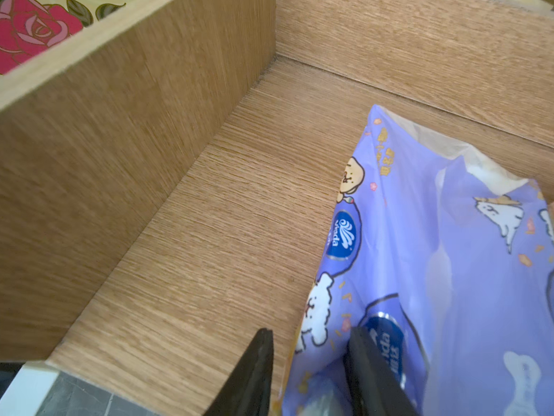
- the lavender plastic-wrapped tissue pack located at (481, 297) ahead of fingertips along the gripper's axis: 0.008 m
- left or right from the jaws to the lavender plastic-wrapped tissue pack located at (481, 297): right
